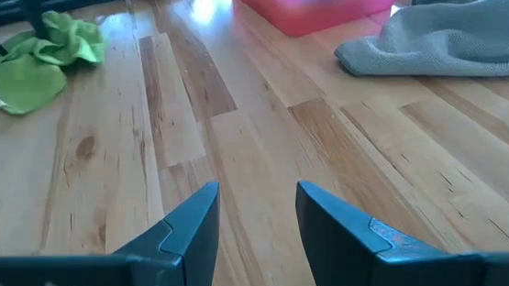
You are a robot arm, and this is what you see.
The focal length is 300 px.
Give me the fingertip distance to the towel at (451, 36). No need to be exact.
30 cm.
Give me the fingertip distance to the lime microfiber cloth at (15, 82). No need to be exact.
38 cm.
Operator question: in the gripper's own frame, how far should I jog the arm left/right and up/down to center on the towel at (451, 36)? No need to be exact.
Right: 21 cm / up: 5 cm.
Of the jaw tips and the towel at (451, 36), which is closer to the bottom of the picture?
The jaw tips.
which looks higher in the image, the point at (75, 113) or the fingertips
The point at (75, 113).
